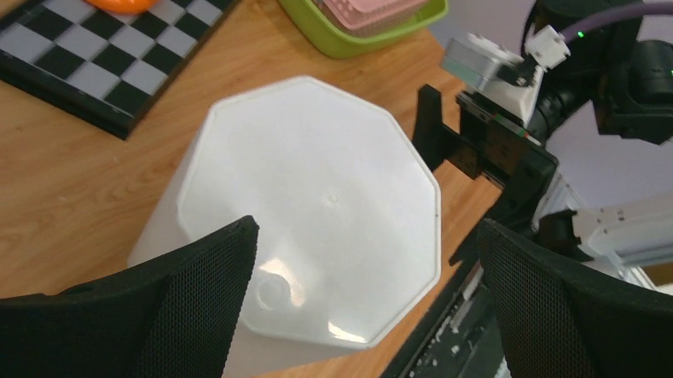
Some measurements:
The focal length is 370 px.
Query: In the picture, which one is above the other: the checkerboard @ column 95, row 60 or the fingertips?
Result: The checkerboard @ column 95, row 60
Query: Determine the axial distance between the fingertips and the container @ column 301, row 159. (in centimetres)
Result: ~6 cm
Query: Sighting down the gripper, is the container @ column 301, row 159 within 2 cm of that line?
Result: Nope
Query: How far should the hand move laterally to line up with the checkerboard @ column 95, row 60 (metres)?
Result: Left by 0.31 m
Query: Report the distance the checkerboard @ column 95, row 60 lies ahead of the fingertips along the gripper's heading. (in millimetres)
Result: ~280 mm
